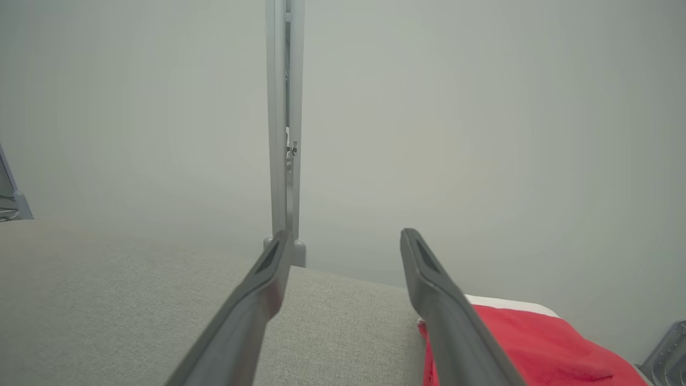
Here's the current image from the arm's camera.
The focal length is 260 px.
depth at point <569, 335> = 0.240 metres
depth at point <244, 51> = 0.550 metres
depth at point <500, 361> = 0.057 metres
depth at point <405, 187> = 0.597 metres
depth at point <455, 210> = 0.589 metres
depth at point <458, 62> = 0.484 metres
